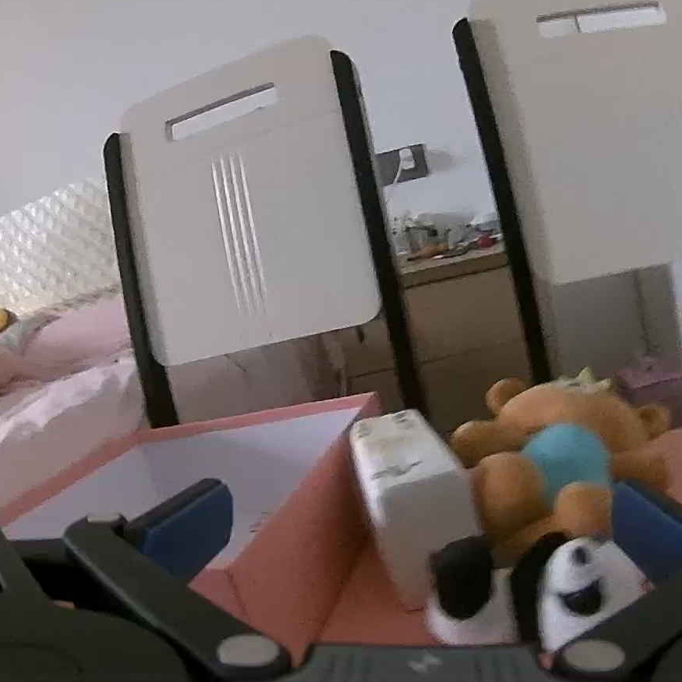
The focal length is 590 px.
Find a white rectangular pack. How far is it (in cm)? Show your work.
Location: (410, 506)
Endpoints: (367, 519), (471, 493)
Size in pixels = √((471 - 367)² + (519 - 493)²) = 107 px
True size ≈ 6.1 cm
Distance = focal length · true size / size in pixels = 590 · 6.1 / 107 = 33.6 cm
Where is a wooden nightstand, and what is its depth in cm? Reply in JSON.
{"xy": [454, 318], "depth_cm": 107.4}
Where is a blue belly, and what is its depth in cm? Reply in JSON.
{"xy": [556, 459], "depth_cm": 35.9}
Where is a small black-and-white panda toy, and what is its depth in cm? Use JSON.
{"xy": [549, 586], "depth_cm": 25.3}
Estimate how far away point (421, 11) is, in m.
1.36
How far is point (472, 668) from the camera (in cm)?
5.4
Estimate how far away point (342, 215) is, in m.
0.61
